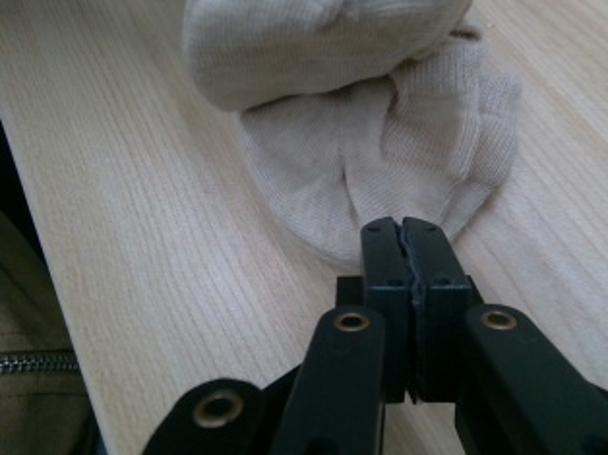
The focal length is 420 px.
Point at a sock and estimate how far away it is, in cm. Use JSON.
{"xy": [388, 155], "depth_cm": 10.9}
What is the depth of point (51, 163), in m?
0.139
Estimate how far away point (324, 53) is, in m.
0.089
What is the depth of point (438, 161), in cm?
10.7
